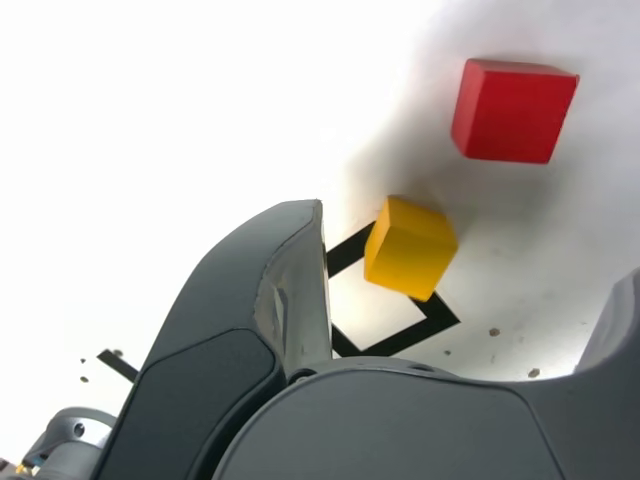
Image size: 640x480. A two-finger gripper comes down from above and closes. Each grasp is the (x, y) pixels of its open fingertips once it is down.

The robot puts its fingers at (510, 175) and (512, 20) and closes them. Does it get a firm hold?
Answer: Yes

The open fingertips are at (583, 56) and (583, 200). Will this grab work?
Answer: No

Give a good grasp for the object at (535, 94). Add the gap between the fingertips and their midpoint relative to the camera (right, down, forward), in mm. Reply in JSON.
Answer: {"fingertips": [[493, 170], [505, 27]], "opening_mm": 72, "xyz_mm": [94, -70, 200]}

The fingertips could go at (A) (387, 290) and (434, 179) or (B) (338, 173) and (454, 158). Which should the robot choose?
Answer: A

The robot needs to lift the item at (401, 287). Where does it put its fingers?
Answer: [[346, 217], [462, 257]]

